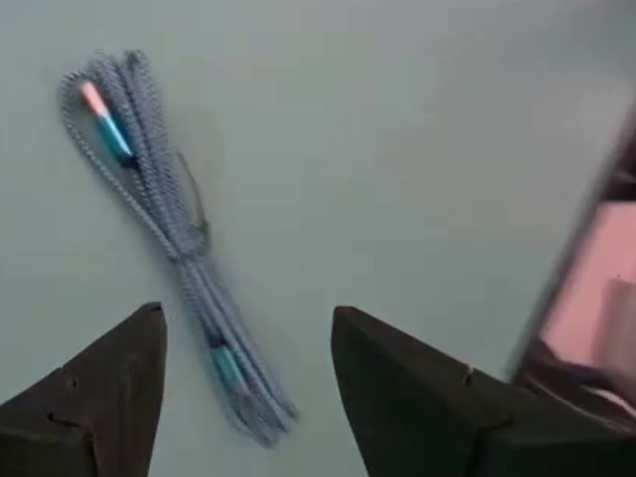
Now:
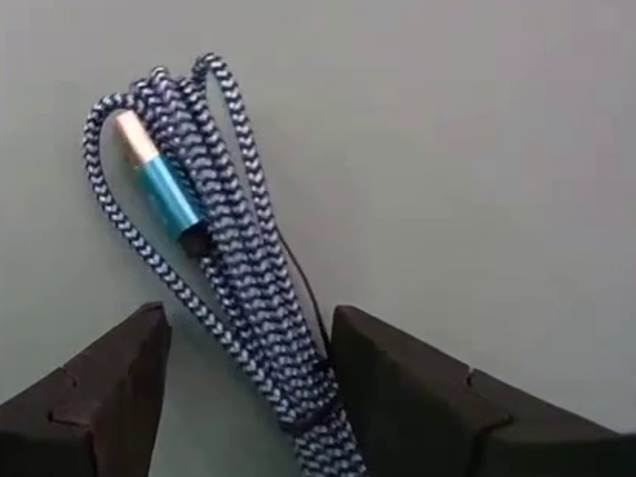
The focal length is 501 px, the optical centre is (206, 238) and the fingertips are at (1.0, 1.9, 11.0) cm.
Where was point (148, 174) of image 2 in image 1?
[100, 123]
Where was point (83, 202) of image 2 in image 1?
[62, 138]
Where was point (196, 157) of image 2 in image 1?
[127, 117]
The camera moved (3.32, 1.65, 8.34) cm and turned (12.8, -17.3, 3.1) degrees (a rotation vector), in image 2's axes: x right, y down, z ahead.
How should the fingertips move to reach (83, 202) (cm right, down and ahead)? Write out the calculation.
Match in image 1: (62, 138)
Lens distortion: small
Corrected for the turn = (62, 138) rotated by (-12.8, 17.3, -3.1) degrees = (217, 257)
Disparity in x = 217 - 83 = 134 px
Pixels from centre = 217 - 206 = 11 px
Depth = (focal length * move right - pixels from centre * move ahead) / disparity = (501 * 3.32 - 11 * 8.34) / 134 = (1663.32 - 91.74) / 134 = 1571.58 / 134 = 11.7 cm
Right of the camera = (x - centre x) * depth / focal length = (83 - 206) * 11.7 / 501 = -2.9 cm
Down from the camera = (y - centre y) * depth / focal length = (202 - 238) * 11.7 / 501 = -0.8 cm
From the fingertips = (right, down, depth) - fingertips = (-2.9, -0.8, 11.7) - (1.0, 1.9, 11.0) = (-3.9, -2.7, 0.7) cm
Between the fingers? no
